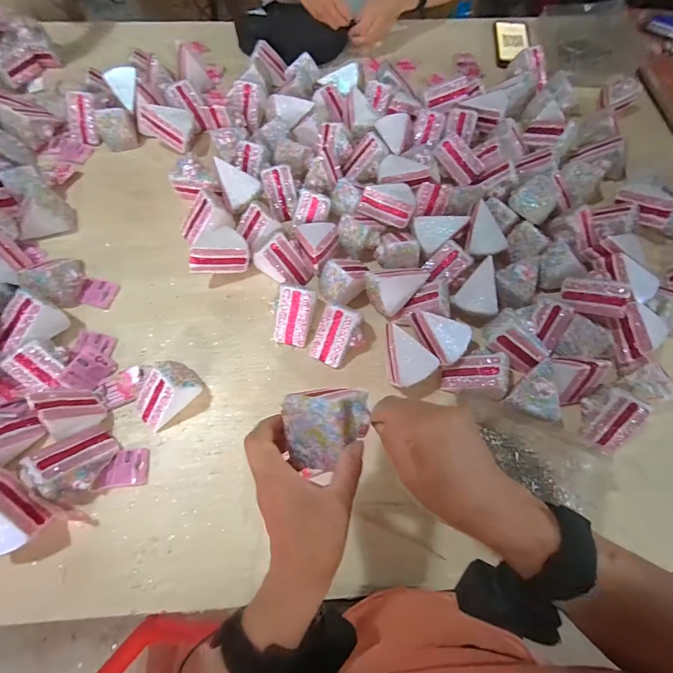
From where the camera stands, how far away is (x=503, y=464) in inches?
20.32

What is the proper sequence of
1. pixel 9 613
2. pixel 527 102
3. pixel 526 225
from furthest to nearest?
pixel 527 102 → pixel 526 225 → pixel 9 613

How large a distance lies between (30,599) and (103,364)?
297 mm

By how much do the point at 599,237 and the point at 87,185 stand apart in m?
0.96

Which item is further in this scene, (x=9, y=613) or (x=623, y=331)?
(x=623, y=331)

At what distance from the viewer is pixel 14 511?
0.43 meters

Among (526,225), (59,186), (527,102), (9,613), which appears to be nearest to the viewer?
(9,613)

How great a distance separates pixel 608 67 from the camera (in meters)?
0.94

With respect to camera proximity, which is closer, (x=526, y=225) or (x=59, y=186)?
(x=526, y=225)

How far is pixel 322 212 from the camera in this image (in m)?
0.63

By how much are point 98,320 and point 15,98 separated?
1.893ft

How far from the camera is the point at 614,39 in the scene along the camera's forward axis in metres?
0.94

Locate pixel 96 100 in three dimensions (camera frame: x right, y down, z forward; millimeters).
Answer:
(-497, -489, 760)

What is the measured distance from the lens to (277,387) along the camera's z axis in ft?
1.80

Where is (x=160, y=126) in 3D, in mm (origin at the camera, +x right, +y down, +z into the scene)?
(-337, -403, 703)

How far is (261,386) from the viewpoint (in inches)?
21.62

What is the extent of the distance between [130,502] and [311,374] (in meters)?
0.29

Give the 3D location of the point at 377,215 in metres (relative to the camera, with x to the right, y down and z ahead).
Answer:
(0.072, -0.212, 0.643)

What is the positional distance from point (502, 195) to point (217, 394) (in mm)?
613

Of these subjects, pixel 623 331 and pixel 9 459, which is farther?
pixel 623 331

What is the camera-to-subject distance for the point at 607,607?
242mm

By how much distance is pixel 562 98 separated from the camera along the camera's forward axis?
81.4 cm
